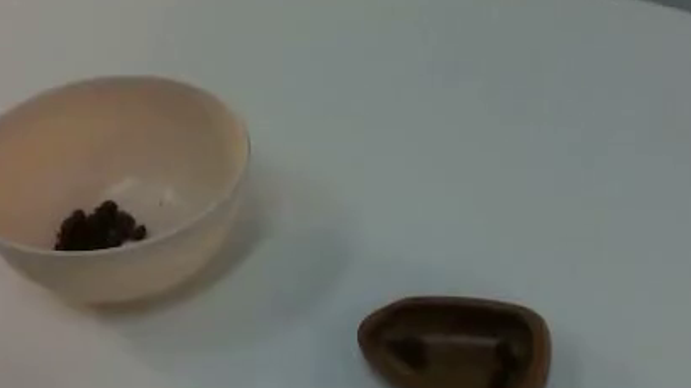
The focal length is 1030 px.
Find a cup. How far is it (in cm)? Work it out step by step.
Location: (458, 365)
Edges: (365, 357), (549, 375)
Size in pixels = sqrt((549 - 365)^2 + (375 - 357)^2) = 185 px
True size: about 9.0 cm
Depth = focal length * true size / size in pixels = 1030 * 9.0 / 185 = 50.1 cm
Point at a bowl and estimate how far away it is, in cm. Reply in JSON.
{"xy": [105, 185], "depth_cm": 60.3}
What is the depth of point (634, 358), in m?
0.52
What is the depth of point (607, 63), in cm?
71.5
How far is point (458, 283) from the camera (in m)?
0.56
